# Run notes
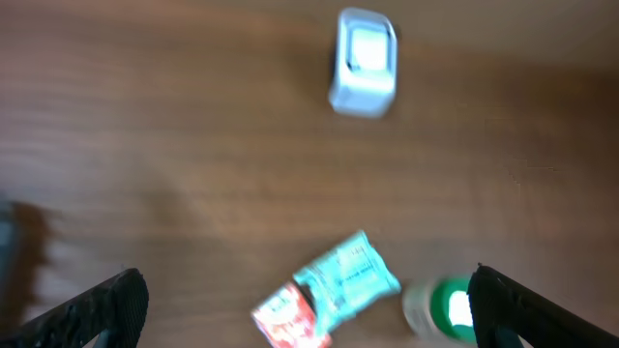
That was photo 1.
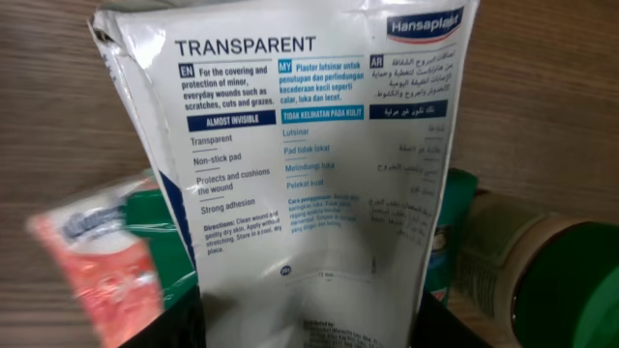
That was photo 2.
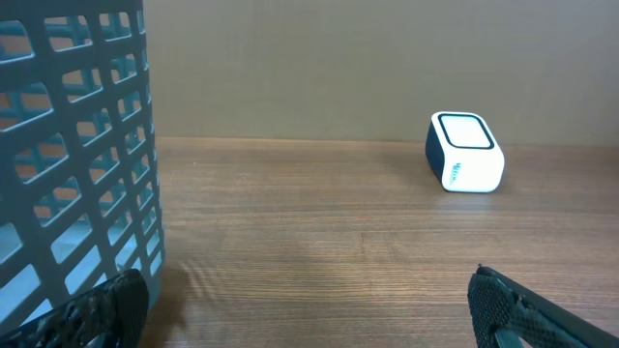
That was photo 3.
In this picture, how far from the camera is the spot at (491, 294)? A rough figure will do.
About 8 cm
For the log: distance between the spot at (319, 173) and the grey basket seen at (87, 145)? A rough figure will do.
About 37 cm
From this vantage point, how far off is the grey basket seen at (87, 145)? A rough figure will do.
About 16 cm
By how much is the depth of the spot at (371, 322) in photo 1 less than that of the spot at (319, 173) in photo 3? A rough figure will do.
12 cm
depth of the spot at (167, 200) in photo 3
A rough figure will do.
About 42 cm
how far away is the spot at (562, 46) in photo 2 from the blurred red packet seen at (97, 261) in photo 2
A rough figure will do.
About 26 cm
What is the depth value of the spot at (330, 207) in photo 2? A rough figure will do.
About 9 cm
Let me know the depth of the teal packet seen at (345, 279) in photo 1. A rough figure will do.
About 38 cm
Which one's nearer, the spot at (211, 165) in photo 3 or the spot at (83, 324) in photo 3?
The spot at (83, 324) in photo 3
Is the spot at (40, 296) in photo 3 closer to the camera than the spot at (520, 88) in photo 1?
Yes
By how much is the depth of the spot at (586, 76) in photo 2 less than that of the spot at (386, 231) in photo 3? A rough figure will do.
20 cm
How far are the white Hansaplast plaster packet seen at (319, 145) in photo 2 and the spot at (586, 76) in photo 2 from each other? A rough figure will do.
About 20 cm
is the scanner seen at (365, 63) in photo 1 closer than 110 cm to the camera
Yes
